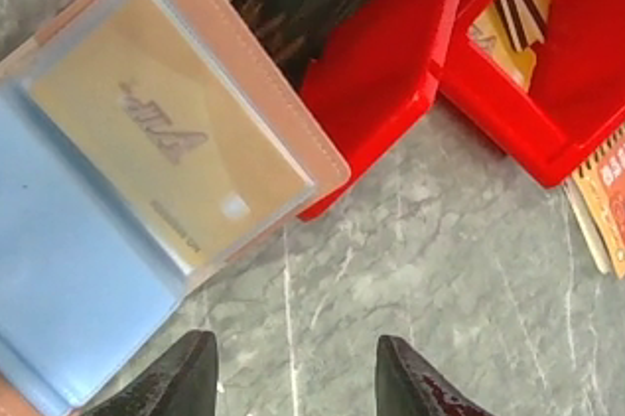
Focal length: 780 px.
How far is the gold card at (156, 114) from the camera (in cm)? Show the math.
Physical size ≈ 8.7 cm
Endpoints: (87, 36), (259, 232)
Apparent size = √((259 - 87)² + (232 - 36)²) = 261 px
Distance = focal length · physical size / apparent size = 780 · 8.7 / 261 = 26.0 cm
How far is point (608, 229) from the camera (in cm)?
49.6
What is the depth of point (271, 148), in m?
0.265
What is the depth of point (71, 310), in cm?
25.4
